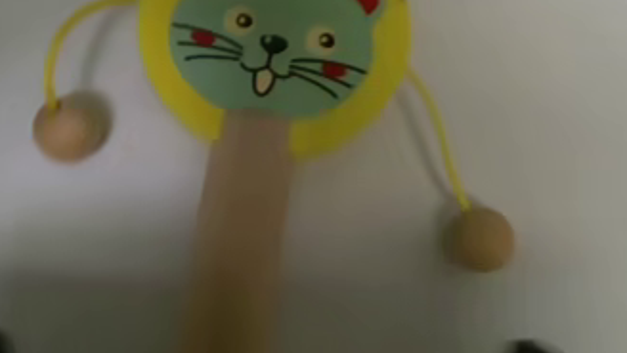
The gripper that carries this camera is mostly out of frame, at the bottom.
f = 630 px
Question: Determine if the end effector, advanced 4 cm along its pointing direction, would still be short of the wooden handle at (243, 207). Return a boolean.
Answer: false

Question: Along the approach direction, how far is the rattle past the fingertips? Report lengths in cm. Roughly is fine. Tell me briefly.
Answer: Something like 5 cm.

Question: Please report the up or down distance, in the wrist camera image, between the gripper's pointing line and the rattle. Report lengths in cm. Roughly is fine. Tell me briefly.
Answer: Just 4 cm up.

